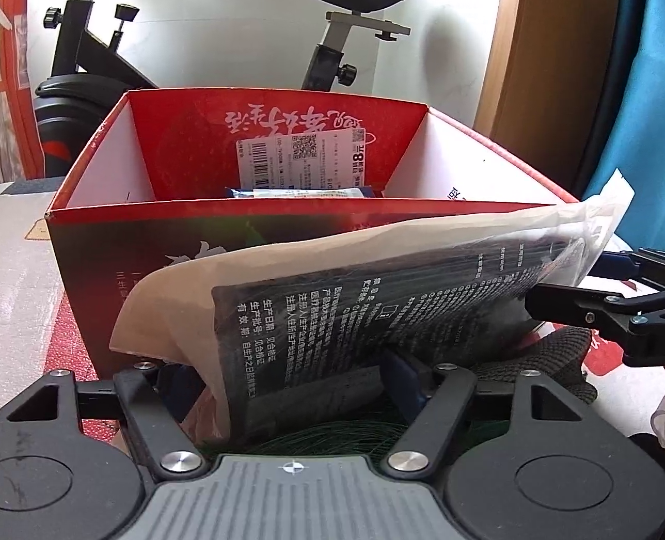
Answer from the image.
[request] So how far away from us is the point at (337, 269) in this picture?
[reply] Approximately 4.2 inches.
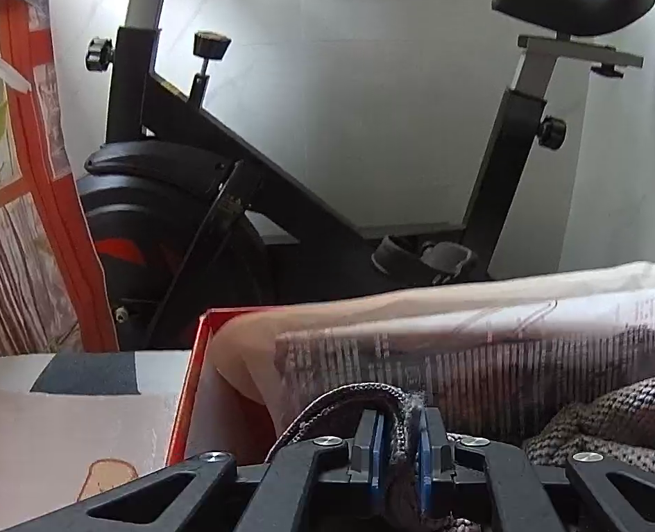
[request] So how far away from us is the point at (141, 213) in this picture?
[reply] Approximately 30.1 inches.
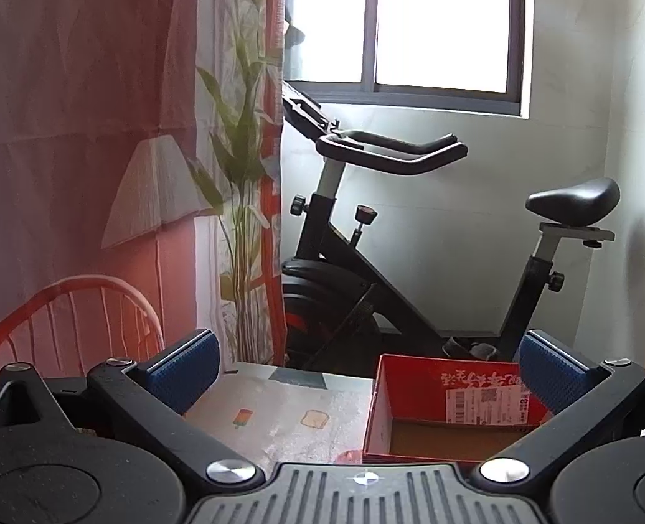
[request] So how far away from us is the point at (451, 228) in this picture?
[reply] Approximately 54.4 inches.
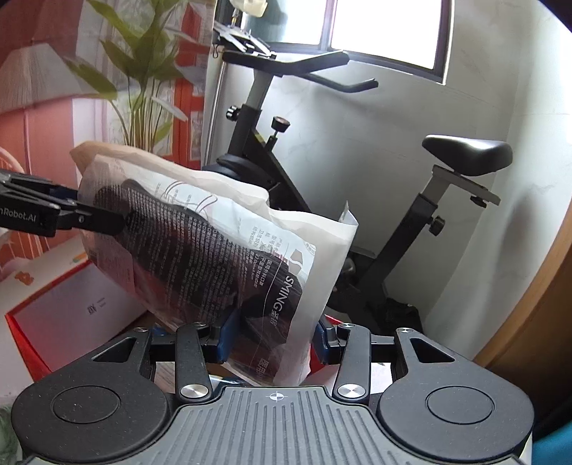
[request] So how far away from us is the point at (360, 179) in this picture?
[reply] Approximately 36.7 inches.
